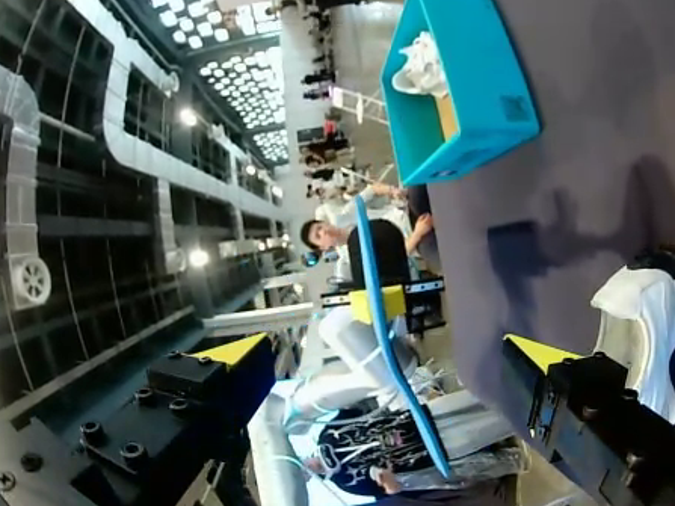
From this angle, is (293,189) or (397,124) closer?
(397,124)

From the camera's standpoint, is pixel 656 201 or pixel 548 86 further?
pixel 548 86

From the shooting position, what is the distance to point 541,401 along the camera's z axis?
0.230 feet

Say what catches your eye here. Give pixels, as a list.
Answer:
- insole (397, 375)

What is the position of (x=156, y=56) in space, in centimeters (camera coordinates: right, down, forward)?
(-424.2, -410.0, 520.6)

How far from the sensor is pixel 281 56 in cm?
625.5

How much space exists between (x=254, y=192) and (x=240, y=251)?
1493mm

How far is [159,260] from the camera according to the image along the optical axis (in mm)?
5768

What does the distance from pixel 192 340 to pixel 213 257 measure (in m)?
2.087

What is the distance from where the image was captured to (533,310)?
489 mm

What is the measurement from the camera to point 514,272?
54.5 centimetres

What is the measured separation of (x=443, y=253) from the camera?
94.4 centimetres

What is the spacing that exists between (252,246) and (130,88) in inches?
186.44

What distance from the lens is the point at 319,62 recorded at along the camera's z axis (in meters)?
6.339

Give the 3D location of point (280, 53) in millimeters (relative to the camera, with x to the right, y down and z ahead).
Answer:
(-1499, -4511, 6231)

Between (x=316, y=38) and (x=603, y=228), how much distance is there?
7.512 metres

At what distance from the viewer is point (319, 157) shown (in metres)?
6.951

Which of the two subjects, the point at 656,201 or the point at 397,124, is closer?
the point at 656,201
